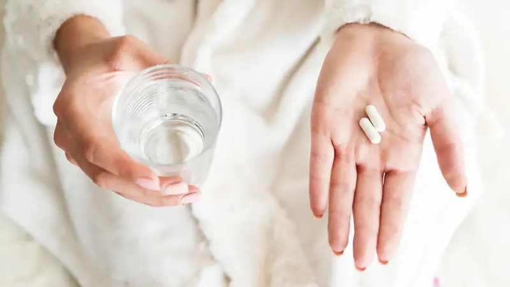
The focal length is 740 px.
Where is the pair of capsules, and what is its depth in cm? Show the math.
Pixel: (373, 124)
Edge pixels: (370, 104), (375, 143)
Size in the image = sqrt((375 - 370)^2 + (143 - 104)^2) = 39 px
Real size: about 2.9 cm
Depth = focal length * real size / size in the image = 740 * 2.9 / 39 = 55.0 cm
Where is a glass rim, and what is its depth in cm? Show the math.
Pixel: (178, 69)
Edge pixels: (120, 88), (218, 134)
Size in the image = sqrt((218 - 120)^2 + (134 - 88)^2) = 108 px
Real size: about 6.8 cm
Depth = focal length * real size / size in the image = 740 * 6.8 / 108 = 46.6 cm
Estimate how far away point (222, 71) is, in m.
0.620
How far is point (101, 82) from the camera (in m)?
0.520
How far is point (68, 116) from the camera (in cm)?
51.2
